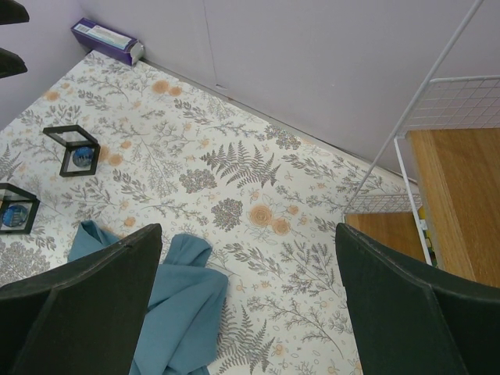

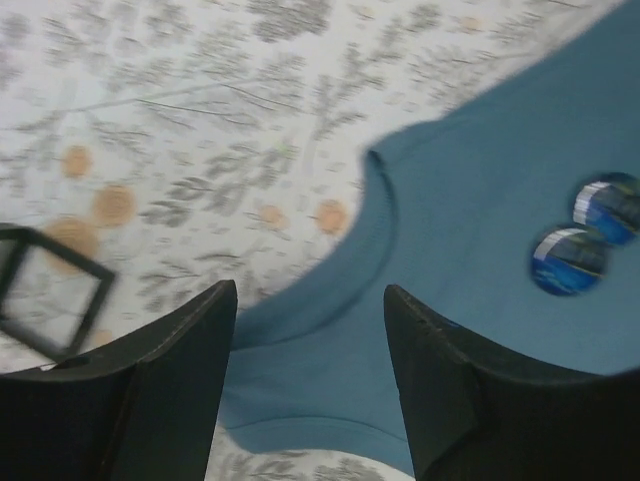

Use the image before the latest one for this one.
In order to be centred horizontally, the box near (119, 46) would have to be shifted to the right.
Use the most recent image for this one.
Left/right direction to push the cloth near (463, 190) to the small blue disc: right.
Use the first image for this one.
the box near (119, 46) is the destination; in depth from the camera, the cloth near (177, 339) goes farther
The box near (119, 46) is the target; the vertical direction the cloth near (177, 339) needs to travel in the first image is up.
